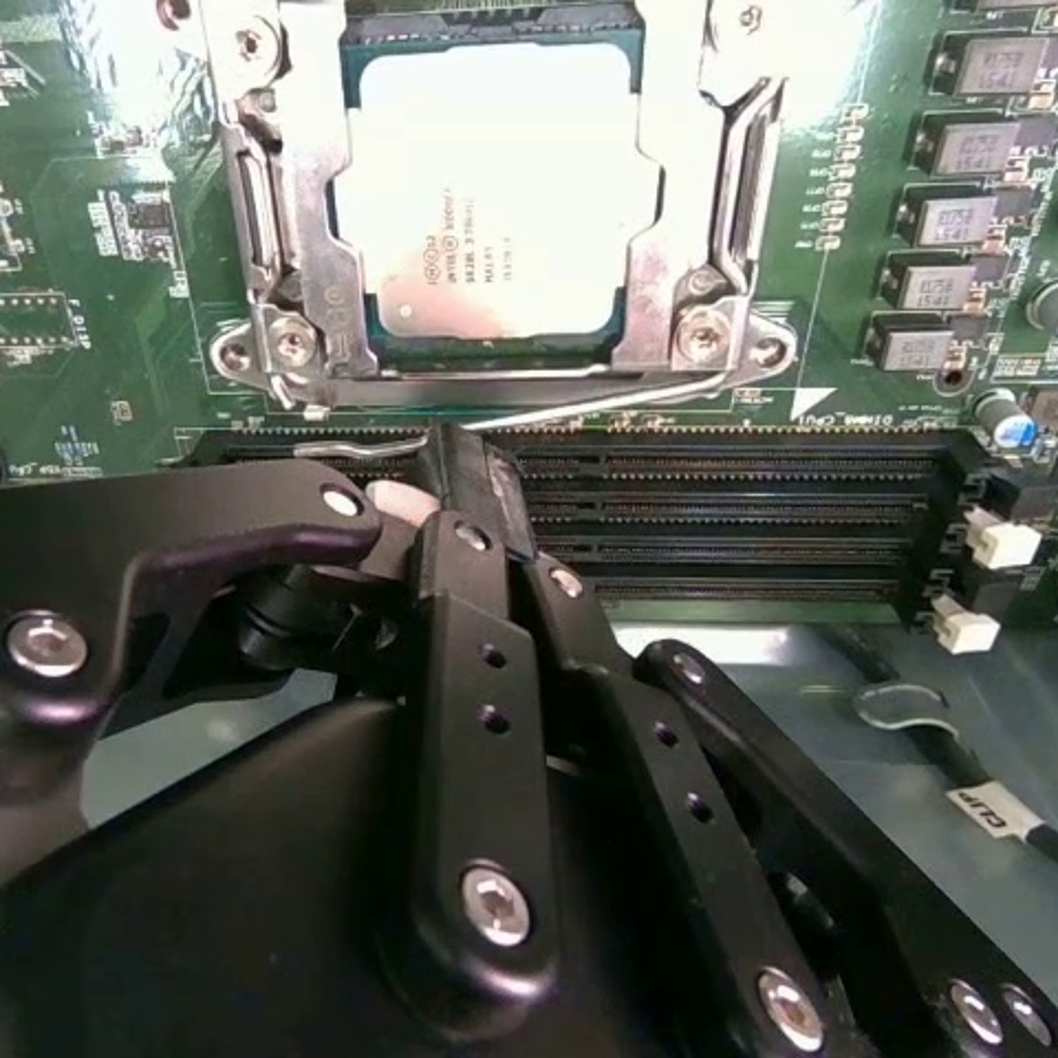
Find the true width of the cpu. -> 2.0 inches
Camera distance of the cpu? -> 5.3 inches
